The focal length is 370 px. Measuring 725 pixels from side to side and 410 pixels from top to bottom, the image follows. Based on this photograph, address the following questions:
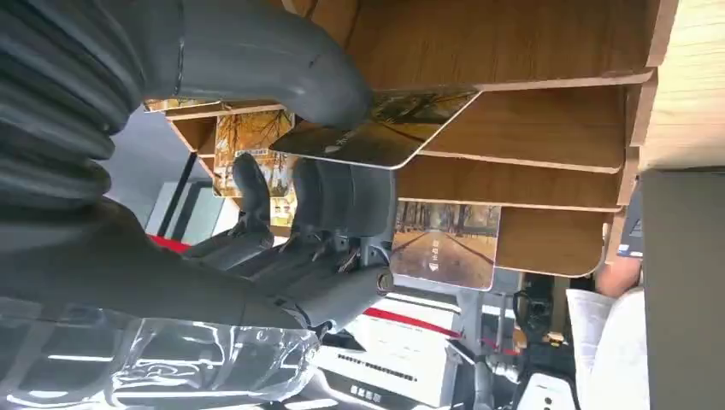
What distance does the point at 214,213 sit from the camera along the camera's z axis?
3575 millimetres

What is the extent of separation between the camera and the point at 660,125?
258 mm

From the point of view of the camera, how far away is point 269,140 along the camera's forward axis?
0.557ft

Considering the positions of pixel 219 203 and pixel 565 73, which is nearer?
pixel 565 73

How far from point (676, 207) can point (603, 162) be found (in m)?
0.214

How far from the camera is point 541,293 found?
6.521 feet

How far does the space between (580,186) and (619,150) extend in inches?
0.73

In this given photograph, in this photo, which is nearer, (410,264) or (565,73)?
(565,73)

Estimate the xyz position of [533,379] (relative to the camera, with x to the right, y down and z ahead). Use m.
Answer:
(0.808, 0.819, 1.744)

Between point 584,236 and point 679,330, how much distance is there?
5.24 inches

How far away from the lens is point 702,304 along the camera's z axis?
8.70 inches

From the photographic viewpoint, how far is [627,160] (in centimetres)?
11.2

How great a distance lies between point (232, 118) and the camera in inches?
7.25

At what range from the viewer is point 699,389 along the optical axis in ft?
0.641

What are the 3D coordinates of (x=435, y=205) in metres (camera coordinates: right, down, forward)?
(0.033, -0.001, 0.167)

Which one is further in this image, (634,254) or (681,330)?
(634,254)

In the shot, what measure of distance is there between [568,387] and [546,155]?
1.973 m
